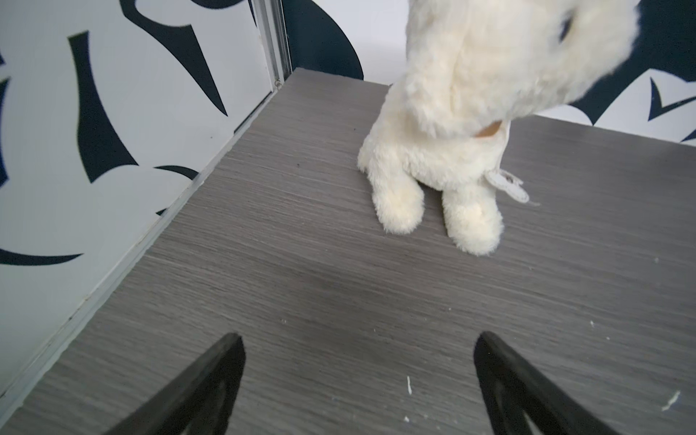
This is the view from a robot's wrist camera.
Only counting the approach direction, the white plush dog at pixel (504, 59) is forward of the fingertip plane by 2 in.
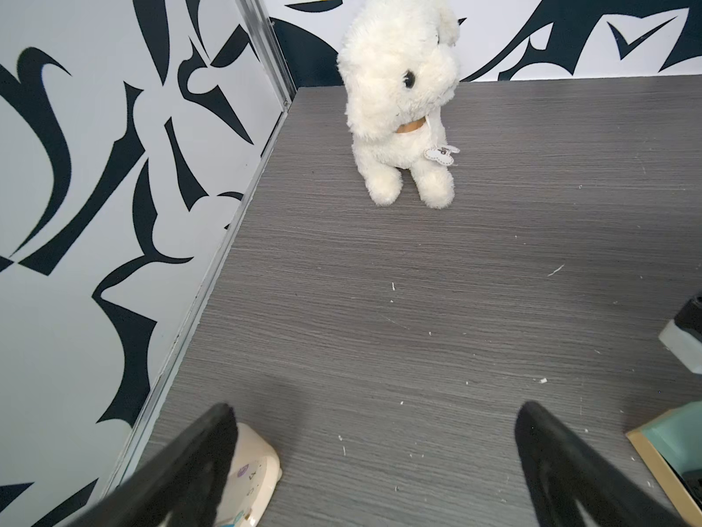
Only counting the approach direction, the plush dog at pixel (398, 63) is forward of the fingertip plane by 9 in.
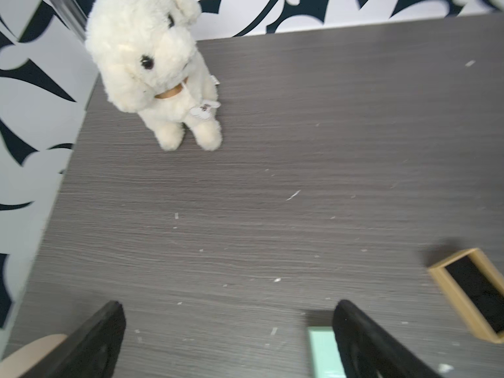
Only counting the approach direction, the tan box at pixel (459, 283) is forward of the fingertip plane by 4 in.
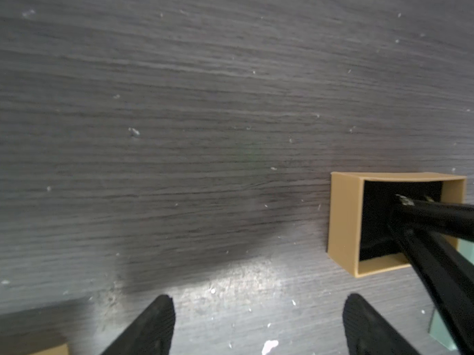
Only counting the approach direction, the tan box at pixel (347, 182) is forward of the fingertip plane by 2 in.
